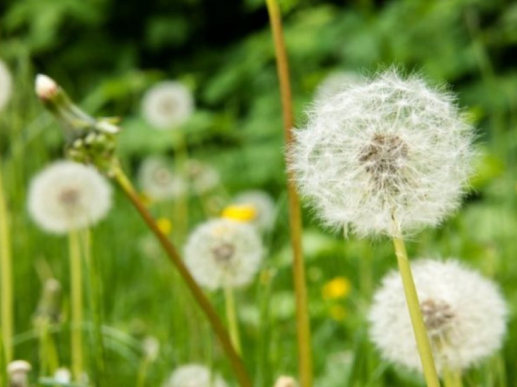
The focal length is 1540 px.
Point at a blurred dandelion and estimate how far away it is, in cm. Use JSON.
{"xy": [444, 314], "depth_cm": 48.4}
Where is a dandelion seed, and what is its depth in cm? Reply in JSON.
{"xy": [383, 156], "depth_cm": 40.8}
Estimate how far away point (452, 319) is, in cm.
48.6
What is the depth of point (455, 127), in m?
0.416
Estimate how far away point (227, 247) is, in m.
0.624
